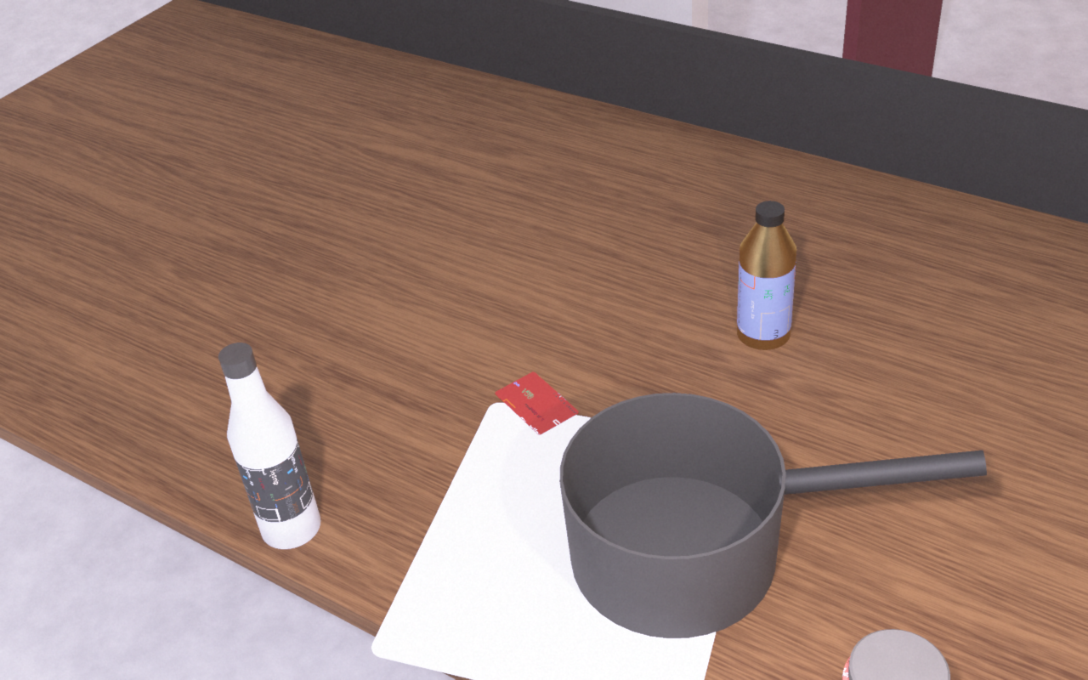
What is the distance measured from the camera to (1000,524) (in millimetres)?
1160

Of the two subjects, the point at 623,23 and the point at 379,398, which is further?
the point at 623,23

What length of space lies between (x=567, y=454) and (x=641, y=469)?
0.131 meters

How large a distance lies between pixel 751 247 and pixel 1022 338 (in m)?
0.328

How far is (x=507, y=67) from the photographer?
6.141ft

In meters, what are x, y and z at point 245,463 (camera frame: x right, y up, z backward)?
(-0.276, -0.114, -1.130)

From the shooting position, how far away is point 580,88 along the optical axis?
181.8 cm

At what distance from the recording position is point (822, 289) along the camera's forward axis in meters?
1.443

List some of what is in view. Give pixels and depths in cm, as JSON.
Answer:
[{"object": "bottle", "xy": [268, 455], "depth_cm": 112.1}, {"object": "card", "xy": [536, 403], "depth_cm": 133.1}]

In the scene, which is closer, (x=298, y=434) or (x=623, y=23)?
(x=298, y=434)

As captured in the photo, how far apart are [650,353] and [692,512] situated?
244 millimetres

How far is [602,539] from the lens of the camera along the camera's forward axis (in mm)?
1035

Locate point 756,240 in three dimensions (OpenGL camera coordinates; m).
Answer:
(0.225, 0.105, -1.293)

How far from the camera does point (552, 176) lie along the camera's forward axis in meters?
1.669

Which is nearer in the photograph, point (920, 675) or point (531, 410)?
point (920, 675)

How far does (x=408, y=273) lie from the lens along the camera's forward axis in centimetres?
152.9

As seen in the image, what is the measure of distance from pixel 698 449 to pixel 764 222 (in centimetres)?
25.6

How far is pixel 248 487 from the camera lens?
1.156 meters
